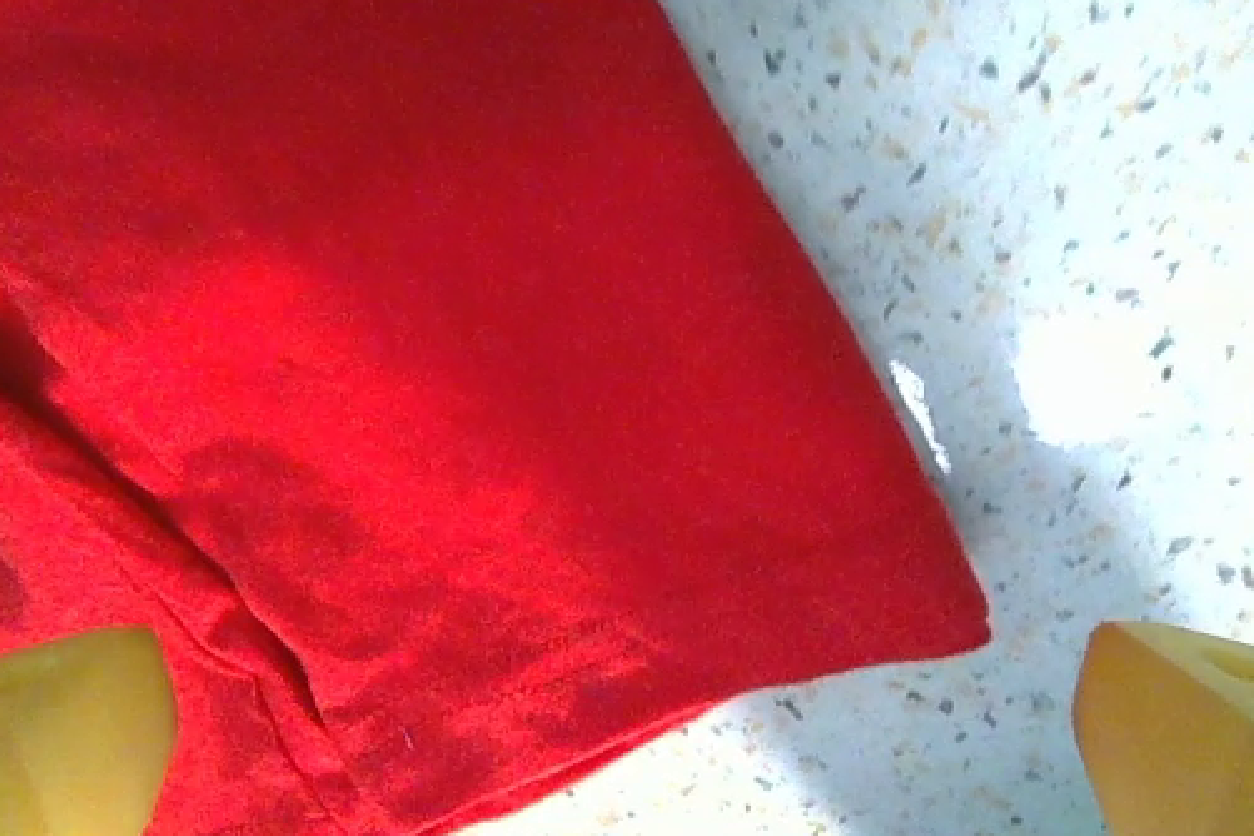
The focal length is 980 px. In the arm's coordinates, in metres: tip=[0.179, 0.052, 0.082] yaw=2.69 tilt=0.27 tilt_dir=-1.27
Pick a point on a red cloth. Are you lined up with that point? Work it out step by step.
Red cloth: at (311, 296)
Going straight down, the gripper lands at: (696, 417)
Gap right in the image ~ -0.064 m
Gap up in the image ~ 0.018 m
Image right, in the arm's axes = (cos(yaw), sin(yaw)) = (cos(2.69), sin(2.69)) = (-0.900, 0.436)
Image up, in the arm's axes = (-sin(yaw), cos(yaw)) = (-0.436, -0.900)
Move = gap right * image right + gap up * image up = -0.064 * (-0.900, 0.436) + 0.018 * (-0.436, -0.900) = (0.050, -0.044) m
Goal = tip + move = (0.179, 0.052) + (0.050, -0.044) = (0.229, 0.008) m
Distance to move = sqrt(0.050**2 + (-0.044)**2) = 0.067 m
Lined up (within 0.02 m)? 0.067 >= 0.02, so no
